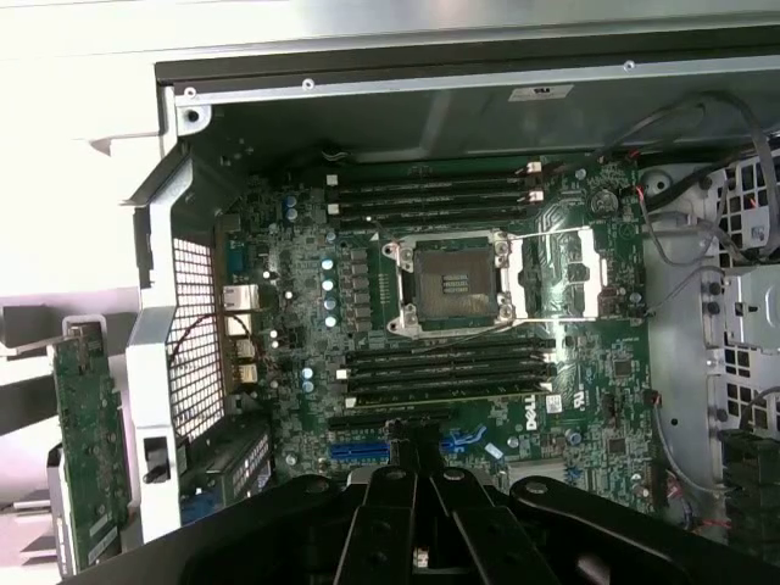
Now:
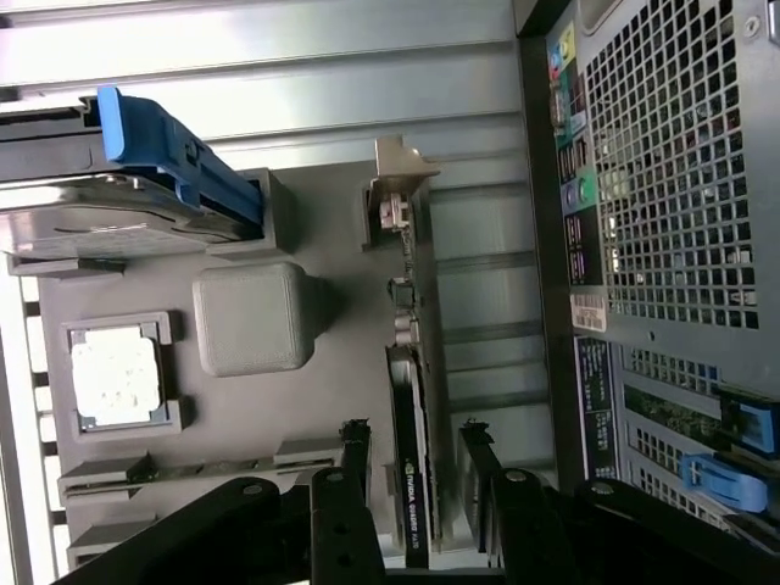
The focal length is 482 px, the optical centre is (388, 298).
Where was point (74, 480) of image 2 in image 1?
out of view
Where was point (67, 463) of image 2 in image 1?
out of view
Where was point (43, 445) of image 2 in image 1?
out of view
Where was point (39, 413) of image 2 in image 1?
out of view
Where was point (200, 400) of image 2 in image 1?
out of view
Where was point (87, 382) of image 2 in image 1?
out of view
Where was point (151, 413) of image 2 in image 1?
out of view
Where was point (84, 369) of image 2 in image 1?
out of view
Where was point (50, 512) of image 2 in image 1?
out of view
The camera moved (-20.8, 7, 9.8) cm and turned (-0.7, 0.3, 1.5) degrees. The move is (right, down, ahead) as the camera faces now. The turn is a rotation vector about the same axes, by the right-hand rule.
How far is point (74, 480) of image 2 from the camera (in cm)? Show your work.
Match in image 1: out of view, so can't triangulate
Depth by eye ≈ 24.1 cm
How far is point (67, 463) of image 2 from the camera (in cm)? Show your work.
Match in image 1: out of view, so can't triangulate
Depth by eye ≈ 26.3 cm
